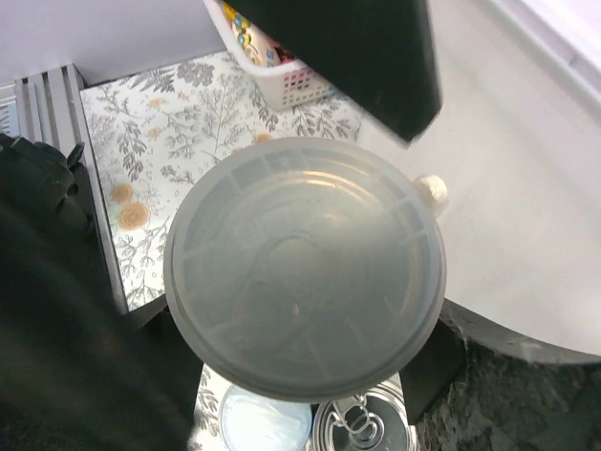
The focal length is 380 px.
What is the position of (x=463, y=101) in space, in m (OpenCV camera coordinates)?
(0.105, -0.079, 0.238)

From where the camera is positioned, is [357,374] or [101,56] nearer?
[357,374]

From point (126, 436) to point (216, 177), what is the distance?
0.060m

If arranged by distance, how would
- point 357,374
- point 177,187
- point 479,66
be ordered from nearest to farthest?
point 357,374 → point 479,66 → point 177,187

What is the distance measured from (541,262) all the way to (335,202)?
0.197m

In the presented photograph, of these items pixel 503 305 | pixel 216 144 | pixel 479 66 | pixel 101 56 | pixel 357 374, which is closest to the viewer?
pixel 357 374

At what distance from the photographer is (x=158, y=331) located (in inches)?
3.60

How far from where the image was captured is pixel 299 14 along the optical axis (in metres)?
0.090

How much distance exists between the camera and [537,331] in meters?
0.254

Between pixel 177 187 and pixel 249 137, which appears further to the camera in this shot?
pixel 249 137

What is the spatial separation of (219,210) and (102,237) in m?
0.436

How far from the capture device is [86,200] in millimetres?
480

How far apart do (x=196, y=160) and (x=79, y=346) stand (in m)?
0.468

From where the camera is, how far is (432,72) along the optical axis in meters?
0.084

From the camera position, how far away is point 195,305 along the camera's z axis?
82 mm

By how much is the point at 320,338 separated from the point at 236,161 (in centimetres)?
4.8

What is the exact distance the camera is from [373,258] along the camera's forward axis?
85 mm

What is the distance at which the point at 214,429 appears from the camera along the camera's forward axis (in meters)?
0.370

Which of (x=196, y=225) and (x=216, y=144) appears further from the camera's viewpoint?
(x=216, y=144)

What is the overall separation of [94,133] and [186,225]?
543 millimetres

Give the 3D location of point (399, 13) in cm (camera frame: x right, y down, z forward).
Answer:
(2.1, -4.5, 7.9)

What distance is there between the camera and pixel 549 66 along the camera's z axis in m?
0.177

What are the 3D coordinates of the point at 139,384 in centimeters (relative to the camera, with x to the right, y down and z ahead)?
(-3.5, 3.5, 8.0)
